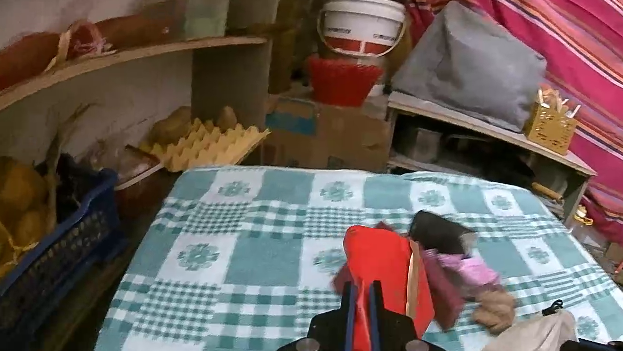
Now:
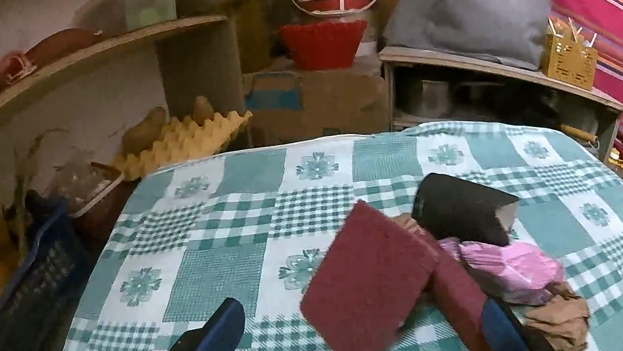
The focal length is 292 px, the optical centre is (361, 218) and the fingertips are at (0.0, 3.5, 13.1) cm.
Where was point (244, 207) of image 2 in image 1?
[283, 212]
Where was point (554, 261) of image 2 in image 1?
[495, 272]
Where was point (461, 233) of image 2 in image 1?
[438, 247]
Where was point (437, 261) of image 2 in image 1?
[425, 258]
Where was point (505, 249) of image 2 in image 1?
[465, 261]
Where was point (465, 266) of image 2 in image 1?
[439, 266]
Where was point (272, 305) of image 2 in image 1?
[310, 280]
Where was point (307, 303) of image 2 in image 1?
[337, 280]
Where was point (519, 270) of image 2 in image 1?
[471, 273]
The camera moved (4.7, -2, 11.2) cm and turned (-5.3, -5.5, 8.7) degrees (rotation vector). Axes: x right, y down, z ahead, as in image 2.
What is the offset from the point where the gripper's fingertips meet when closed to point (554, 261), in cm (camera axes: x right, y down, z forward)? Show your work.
Same point in image 1: (495, 272)
Lens distortion: too large to triangulate
Estimated depth ≈ 16.3 cm
Right of the camera ≈ 12.9 cm
Down from the camera ≈ 2.9 cm
From the fingertips = (right, down, depth) - fingertips = (12.9, 2.9, 16.3) - (0.0, 3.5, 13.1) = (12.9, -0.6, 3.2) cm
If I closed now, would that point be between the fingertips? no
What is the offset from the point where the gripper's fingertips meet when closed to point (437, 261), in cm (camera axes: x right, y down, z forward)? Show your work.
Same point in image 1: (425, 258)
Lens distortion: small
With the camera's turn undone = (425, 258) rotated by (5.3, 5.5, -8.7) degrees = (458, 219)
Disparity in y = 219 - 261 = -42 px
Pixels from centre = 219 - 218 = 1 px
Depth = (focal length * move down - pixels from centre * move ahead) / disparity = (292 * (-2) - 1 * 11.2) / (-42) = (-584 - 11.2) / (-42) = -595.2 / (-42) = 14.2 cm
Right of the camera = (x - centre x) * depth / focal length = (437 - 361) * 14.2 / 292 = 3.7 cm
Down from the camera = (y - centre y) * depth / focal length = (261 - 218) * 14.2 / 292 = 2.1 cm
From the fingertips = (right, down, depth) - fingertips = (3.7, 2.1, 14.2) - (0.0, 3.5, 13.1) = (3.7, -1.4, 1.1) cm
If I closed now, would that point be between the fingertips? maybe
